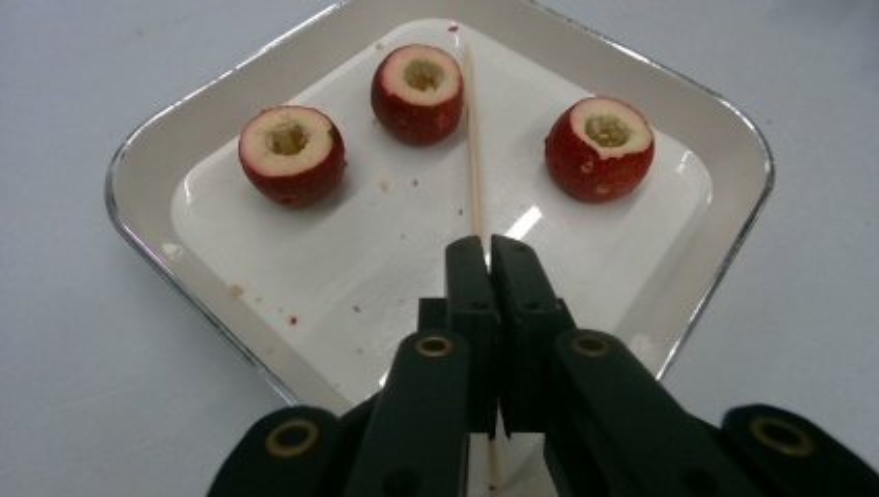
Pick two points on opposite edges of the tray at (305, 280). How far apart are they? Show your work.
Actual span ~ 17.9 cm
Edges: (121, 233), (769, 158)
Span in pixels = sqrt((769 - 121)**2 + (233 - 158)**2) = 652 px
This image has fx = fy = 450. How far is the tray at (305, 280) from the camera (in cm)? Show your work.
Depth = focal length * actual span / span in pixels = 450 * 17.9 / 652 = 12.4 cm
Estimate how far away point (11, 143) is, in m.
0.148
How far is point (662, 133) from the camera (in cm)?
15.6
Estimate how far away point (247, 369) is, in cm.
11.5
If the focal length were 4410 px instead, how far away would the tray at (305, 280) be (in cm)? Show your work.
Depth = focal length * actual span / span in pixels = 4410 * 17.9 / 652 = 121.1 cm
